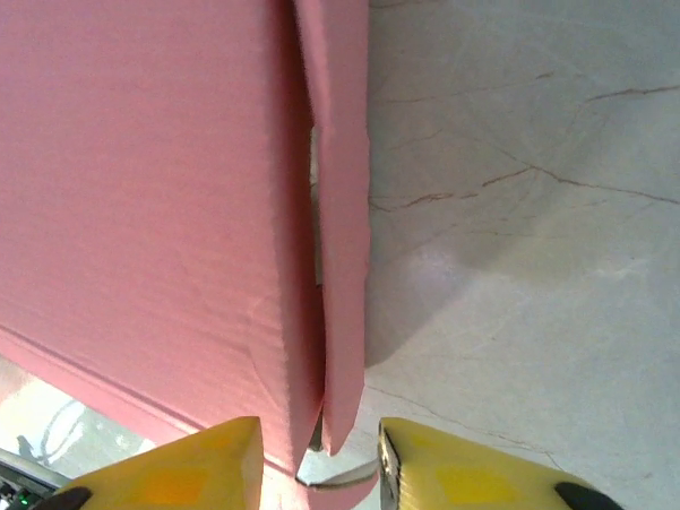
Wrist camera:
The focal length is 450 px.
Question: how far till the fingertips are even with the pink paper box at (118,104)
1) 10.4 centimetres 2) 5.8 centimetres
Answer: 2

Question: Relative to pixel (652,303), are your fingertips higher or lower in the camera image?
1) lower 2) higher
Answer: 1

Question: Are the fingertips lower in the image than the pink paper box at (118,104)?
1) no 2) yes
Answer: 2

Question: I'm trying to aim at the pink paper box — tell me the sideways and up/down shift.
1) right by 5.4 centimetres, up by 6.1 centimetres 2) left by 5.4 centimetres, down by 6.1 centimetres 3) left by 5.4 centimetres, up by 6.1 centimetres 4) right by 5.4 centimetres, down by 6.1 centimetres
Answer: 3

